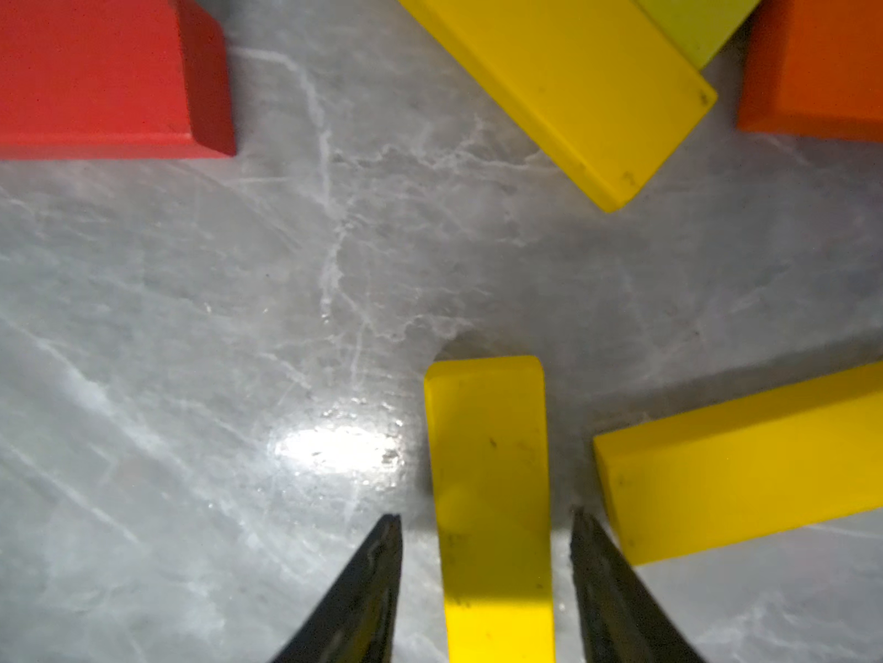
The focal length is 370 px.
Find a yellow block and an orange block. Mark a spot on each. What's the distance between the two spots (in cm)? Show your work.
Yellow block: pixel (488, 459), depth ≈ 9.4 cm
Orange block: pixel (869, 68), depth ≈ 7.9 cm
Gap across the image ≈ 11.5 cm
Depth gap = 9.4 - 7.9 = 1.5 cm
Total distance = √(gap across the image² + depth gap²) = √(11.5² + 1.5²) = 11.6 cm
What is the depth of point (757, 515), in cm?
9.5
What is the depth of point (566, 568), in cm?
11.5
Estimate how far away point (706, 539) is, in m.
0.096
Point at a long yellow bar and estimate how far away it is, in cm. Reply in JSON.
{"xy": [571, 97], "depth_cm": 8.0}
